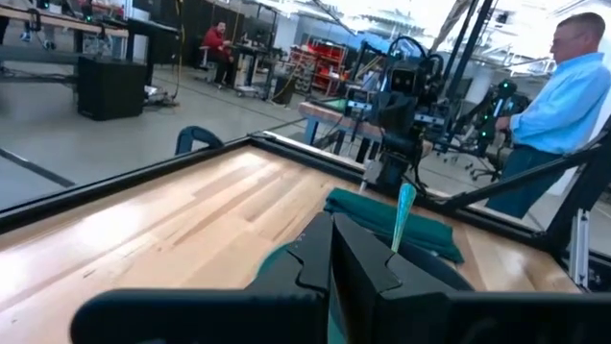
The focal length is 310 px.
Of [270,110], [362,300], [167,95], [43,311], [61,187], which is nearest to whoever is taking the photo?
[362,300]

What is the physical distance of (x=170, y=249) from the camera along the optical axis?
14.62 inches

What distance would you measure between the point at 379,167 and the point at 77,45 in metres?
3.756

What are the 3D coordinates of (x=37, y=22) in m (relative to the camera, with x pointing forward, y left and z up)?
(2.526, 2.166, 1.210)

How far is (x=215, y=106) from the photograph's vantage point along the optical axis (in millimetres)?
4540

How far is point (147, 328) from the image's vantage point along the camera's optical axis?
36 millimetres

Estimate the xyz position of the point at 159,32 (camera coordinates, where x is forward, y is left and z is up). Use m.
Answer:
(3.535, 1.653, 1.588)

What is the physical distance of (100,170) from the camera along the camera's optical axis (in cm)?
214.7

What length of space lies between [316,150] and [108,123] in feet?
9.460

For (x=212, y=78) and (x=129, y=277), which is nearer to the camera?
(x=129, y=277)

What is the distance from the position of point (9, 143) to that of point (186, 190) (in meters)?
2.538

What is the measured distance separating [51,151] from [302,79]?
3.439 meters

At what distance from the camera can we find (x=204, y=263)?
1.191 feet

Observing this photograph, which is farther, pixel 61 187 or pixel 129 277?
pixel 61 187

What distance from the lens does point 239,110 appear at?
463.0 cm

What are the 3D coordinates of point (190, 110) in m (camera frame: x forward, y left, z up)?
(4.026, 1.481, 0.787)

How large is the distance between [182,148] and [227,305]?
2.307ft

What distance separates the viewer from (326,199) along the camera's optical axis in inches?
22.59

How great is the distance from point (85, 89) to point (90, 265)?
10.407ft

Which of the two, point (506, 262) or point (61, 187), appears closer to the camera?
point (506, 262)

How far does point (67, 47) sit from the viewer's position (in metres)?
3.282

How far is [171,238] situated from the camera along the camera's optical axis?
15.30 inches

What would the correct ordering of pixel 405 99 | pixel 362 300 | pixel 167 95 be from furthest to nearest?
pixel 167 95 → pixel 405 99 → pixel 362 300
